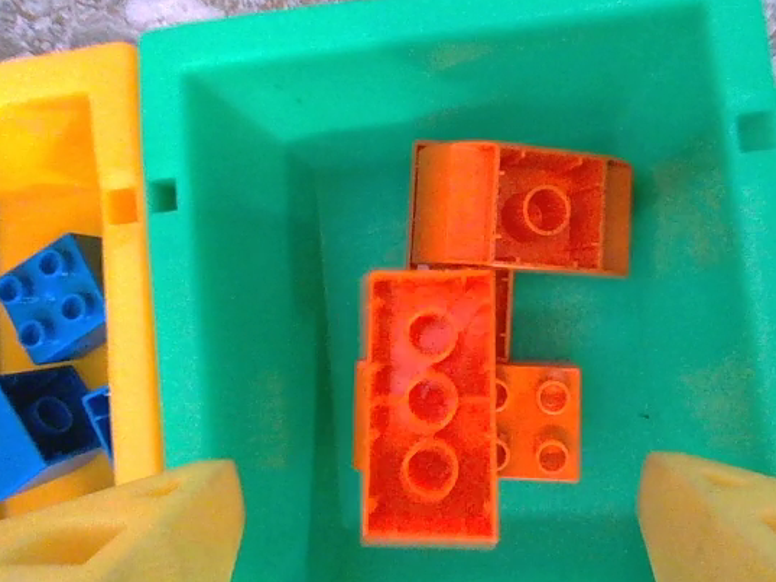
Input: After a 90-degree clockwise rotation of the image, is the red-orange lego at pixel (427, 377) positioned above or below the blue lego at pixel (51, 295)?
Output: Below
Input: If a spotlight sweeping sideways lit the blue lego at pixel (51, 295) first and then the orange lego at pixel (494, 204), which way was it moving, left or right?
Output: Right
